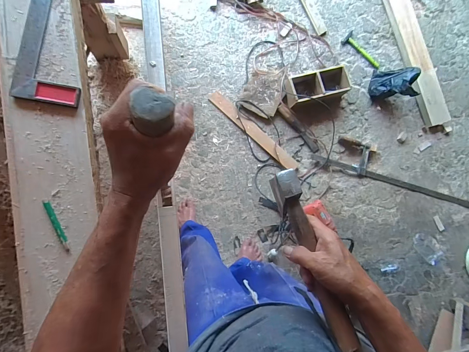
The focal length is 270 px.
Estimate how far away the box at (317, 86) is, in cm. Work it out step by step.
Edges: (285, 93), (348, 78)
Physical size across the line of sight ≈ 31.1 cm
Size in the image = sqrt((348 - 285)^2 + (93 - 78)^2) = 65 px
Distance = focal length * physical size / size in the image = 270 * 31.1 / 65 = 129.2 cm
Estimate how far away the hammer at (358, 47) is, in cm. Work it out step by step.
Edges: (348, 32), (378, 69)
Physical size across the line of sight ≈ 24.8 cm
Size in the image = sqrt((378 - 348)^2 + (69 - 32)^2) = 48 px
Distance = focal length * physical size / size in the image = 270 * 24.8 / 48 = 139.5 cm
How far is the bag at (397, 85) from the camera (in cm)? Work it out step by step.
Edges: (369, 83), (419, 76)
Physical size across the line of sight ≈ 25.2 cm
Size in the image = sqrt((419 - 369)^2 + (83 - 76)^2) = 50 px
Distance = focal length * physical size / size in the image = 270 * 25.2 / 50 = 136.1 cm
